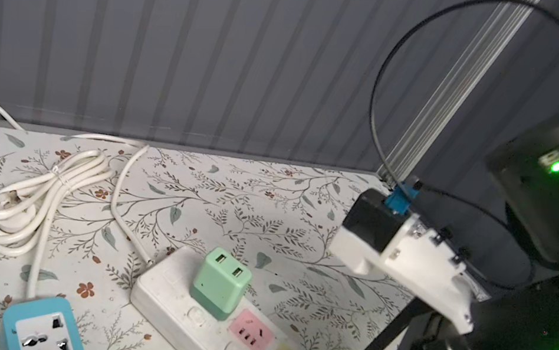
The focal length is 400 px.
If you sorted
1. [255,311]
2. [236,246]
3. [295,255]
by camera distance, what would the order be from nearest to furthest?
[255,311], [236,246], [295,255]

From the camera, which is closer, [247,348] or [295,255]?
[247,348]

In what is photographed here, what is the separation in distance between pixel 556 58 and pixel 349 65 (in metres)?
0.316

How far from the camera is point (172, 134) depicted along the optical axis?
24.42 inches

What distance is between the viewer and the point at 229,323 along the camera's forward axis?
0.350 meters

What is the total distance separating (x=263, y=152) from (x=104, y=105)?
0.304 m

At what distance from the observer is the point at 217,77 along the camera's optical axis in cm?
60.1

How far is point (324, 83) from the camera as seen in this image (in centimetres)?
70.9

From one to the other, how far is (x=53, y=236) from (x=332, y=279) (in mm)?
339

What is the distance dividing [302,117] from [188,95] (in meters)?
0.221

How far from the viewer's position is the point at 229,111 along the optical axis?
2.127ft

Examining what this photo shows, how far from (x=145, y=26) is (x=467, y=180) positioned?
2.071 feet

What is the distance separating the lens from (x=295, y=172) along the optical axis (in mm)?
709

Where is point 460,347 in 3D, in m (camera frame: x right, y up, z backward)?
(0.097, -0.091, -0.246)

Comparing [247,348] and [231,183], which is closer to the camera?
[247,348]

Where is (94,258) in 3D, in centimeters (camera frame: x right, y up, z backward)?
(-18.2, -7.7, -36.0)

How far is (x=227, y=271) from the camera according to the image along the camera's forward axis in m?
0.331

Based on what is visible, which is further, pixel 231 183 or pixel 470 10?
pixel 470 10

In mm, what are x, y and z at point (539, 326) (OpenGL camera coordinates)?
(132, -76, -242)

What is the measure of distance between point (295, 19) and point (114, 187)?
350 mm

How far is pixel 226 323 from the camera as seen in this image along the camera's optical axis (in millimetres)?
348

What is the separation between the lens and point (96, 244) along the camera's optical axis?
0.375m

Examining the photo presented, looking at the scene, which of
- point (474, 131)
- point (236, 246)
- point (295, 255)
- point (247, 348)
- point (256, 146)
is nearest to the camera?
point (247, 348)
